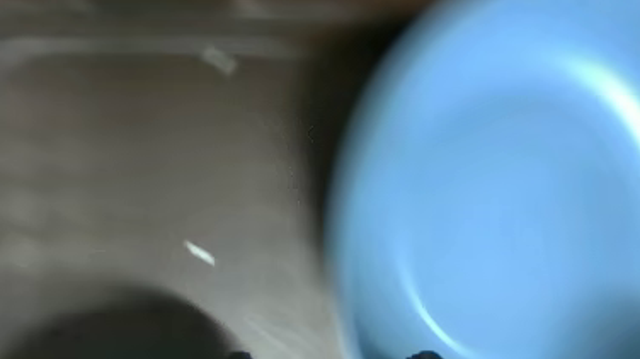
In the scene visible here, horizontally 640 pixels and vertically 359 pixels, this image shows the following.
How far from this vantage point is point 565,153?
9.75 inches

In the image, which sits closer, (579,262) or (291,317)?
(291,317)

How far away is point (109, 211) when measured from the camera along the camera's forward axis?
0.201 metres

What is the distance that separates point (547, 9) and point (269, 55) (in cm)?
10.8

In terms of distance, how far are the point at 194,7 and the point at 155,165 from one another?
0.061 meters

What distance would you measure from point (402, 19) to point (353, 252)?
100 millimetres

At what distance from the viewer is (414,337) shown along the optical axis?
22.8 centimetres

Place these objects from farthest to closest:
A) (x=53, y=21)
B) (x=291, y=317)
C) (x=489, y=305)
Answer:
(x=489, y=305), (x=291, y=317), (x=53, y=21)

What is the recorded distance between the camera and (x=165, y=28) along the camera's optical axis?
8.05 inches

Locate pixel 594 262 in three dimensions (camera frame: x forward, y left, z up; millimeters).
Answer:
(252, -127, -39)

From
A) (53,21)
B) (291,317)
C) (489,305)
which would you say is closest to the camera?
(53,21)

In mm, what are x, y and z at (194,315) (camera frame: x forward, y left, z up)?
(208, 47, -51)

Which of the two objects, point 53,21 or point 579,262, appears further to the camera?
point 579,262

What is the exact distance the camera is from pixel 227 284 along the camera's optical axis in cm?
21.1

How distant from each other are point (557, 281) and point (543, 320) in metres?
0.019

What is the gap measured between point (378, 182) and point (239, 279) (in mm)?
66

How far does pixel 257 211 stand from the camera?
21.4 centimetres

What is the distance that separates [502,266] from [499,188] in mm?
34

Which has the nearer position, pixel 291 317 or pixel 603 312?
pixel 291 317

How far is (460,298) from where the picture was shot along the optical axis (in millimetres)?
235

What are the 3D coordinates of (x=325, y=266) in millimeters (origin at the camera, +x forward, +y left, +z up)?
(221, -2, -35)

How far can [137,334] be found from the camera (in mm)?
203

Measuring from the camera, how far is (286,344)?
0.217m
